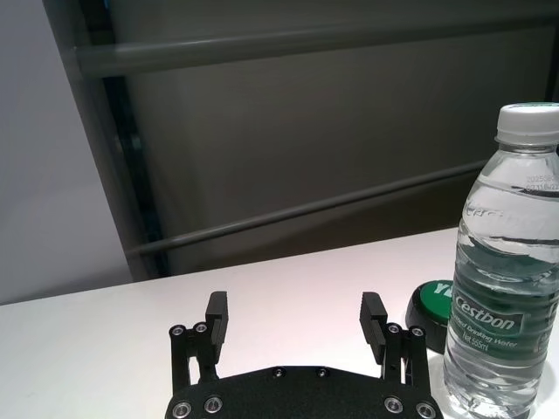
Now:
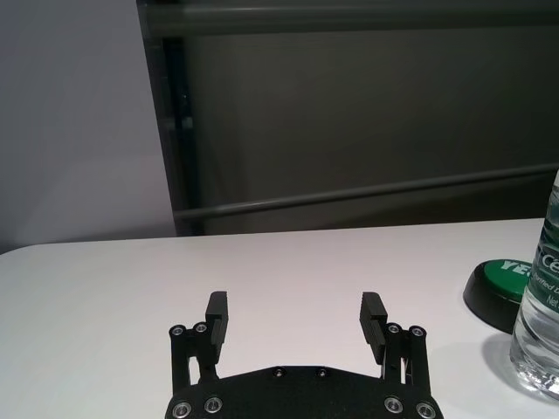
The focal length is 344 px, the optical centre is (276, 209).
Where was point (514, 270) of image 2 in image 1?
[445, 293]
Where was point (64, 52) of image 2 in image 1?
out of view
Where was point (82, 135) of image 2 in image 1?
[19, 186]
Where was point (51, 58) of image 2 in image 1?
out of view
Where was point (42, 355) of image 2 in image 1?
out of view
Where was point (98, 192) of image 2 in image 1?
[43, 241]
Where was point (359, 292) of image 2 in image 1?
[310, 324]
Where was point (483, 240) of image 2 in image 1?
[424, 254]
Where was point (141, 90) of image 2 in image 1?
[78, 136]
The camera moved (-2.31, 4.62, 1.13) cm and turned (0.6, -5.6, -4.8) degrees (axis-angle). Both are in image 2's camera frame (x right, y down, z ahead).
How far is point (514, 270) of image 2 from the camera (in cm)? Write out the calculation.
Same point in image 1: (445, 293)
Lens distortion: small
Without the rotation = (445, 293) rotated by (-0.6, 5.6, 4.8) degrees = (481, 318)
Shift in y = 318 − 270 = 48 px
Pixels from centre = 318 − 209 = 109 px
Depth = (focal length × move down − pixels from centre × move ahead) / shift = (344 × 4.62 − 109 × 1.13) / 48 = (1589.28 − 123.17) / 48 = 1466.11 / 48 = 30.5 cm
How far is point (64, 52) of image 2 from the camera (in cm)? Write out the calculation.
Same point in image 1: out of view, so can't triangulate
Estimated depth ≈ 39.7 cm
